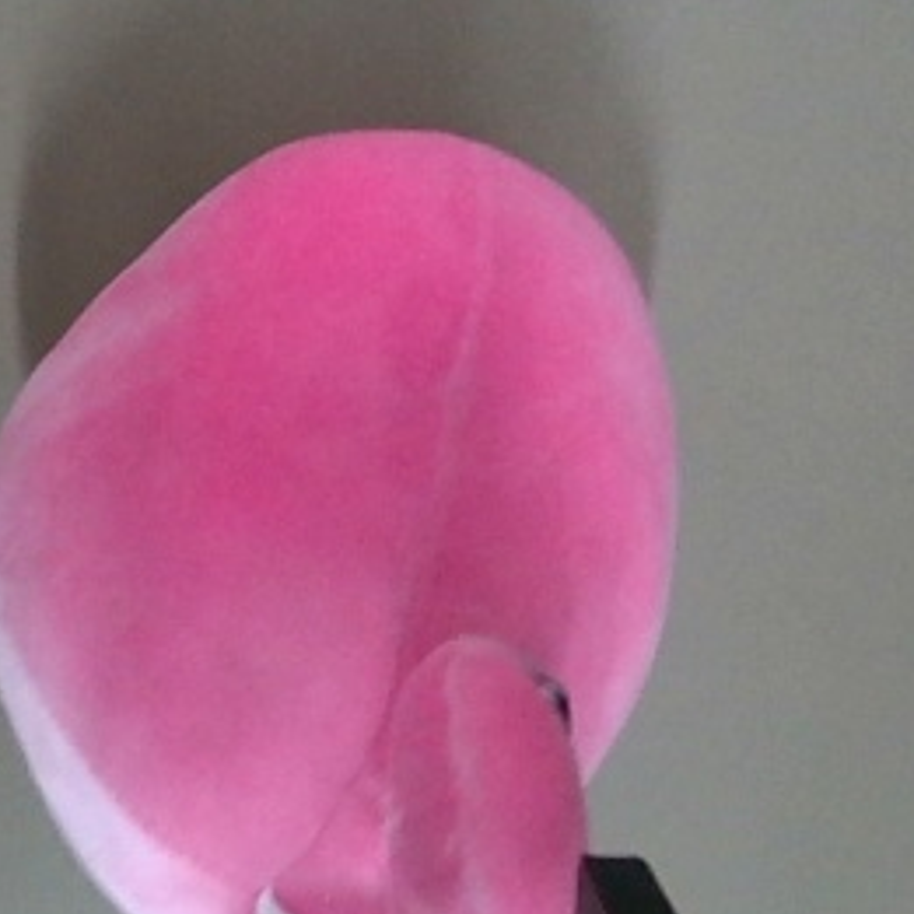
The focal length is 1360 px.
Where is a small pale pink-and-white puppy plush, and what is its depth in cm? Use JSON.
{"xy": [327, 506], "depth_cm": 22.2}
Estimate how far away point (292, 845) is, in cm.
22.6
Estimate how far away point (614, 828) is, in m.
0.389
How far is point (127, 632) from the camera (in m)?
0.234
